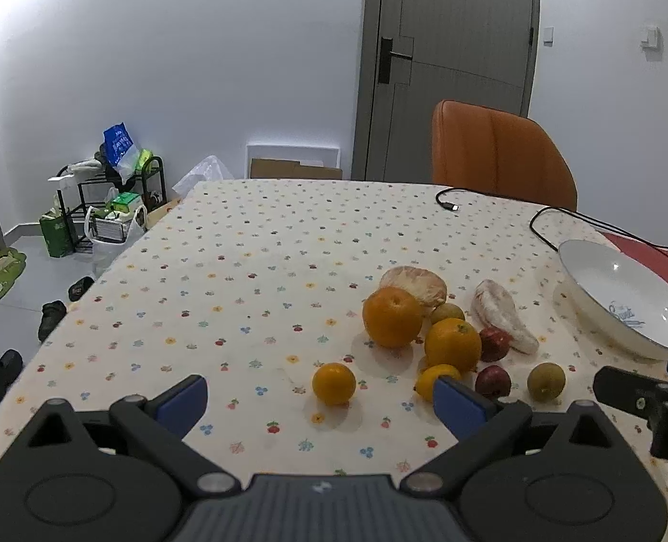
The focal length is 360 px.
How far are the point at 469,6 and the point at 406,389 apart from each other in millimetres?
1809

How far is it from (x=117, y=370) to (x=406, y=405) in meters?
0.186

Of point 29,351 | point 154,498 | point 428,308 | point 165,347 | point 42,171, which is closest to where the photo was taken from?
point 154,498

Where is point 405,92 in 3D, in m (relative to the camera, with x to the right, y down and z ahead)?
(0.336, -0.844, 1.504)

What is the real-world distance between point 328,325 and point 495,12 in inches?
72.01

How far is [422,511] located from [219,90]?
1.791 metres

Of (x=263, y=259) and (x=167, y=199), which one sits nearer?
(x=263, y=259)

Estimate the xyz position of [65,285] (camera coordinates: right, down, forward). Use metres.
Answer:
(-1.370, 0.047, 1.450)

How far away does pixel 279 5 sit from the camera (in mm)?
1289

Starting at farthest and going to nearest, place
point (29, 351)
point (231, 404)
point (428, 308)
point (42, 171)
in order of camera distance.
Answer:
point (42, 171), point (29, 351), point (428, 308), point (231, 404)

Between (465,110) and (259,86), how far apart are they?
1162 millimetres

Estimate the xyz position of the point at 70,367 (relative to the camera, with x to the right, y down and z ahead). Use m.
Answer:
(-0.182, 0.064, 0.191)

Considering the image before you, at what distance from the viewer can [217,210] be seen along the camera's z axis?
0.428 m

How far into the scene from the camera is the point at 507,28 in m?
1.296

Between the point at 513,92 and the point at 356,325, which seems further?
the point at 513,92

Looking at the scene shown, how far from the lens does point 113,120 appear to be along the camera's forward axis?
150.8 centimetres

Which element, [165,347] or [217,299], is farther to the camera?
[217,299]

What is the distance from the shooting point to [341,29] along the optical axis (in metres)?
1.361

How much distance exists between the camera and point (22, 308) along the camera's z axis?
4.140 feet

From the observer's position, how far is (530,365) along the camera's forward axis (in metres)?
0.231

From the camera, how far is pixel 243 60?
1.420 meters

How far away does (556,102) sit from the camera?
1.255 meters

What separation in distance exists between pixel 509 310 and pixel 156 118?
1825mm
